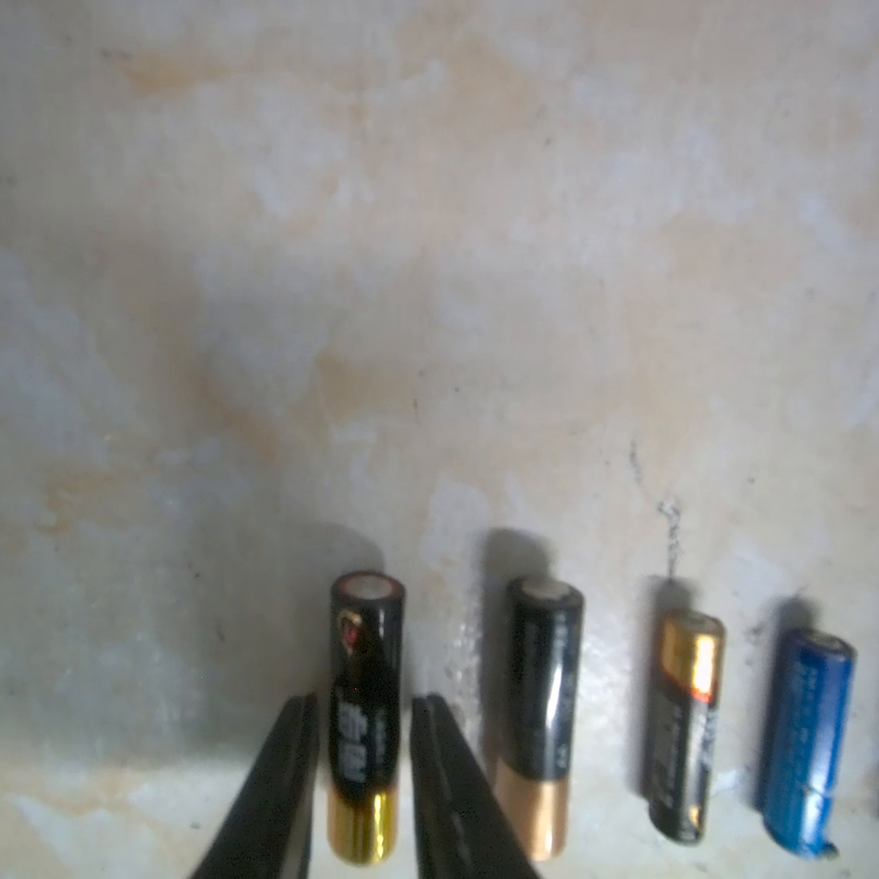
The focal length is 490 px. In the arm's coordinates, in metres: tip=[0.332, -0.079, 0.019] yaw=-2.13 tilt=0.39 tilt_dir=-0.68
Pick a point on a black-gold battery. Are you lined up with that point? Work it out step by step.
Black-gold battery: at (368, 632)
Where the gripper would land: (380, 718)
Gap right in the picture ~ -0.003 m
Gap up in the picture ~ 0.020 m
Picture right, in the arm's axes = (cos(yaw), sin(yaw)) = (cos(-2.13), sin(-2.13)) = (-0.531, -0.848)
Picture up, in the arm's axes = (-sin(yaw), cos(yaw)) = (0.848, -0.531)
Move = gap right * picture right + gap up * picture up = -0.003 * (-0.531, -0.848) + 0.020 * (0.848, -0.531) = (0.019, -0.008) m
Goal = tip + move = (0.332, -0.079) + (0.019, -0.008) = (0.351, -0.087) m
Length of the move = sqrt(0.019**2 + (-0.008)**2) = 0.021 m
Lined up (within 0.02 m)? 0.021 >= 0.02, so no
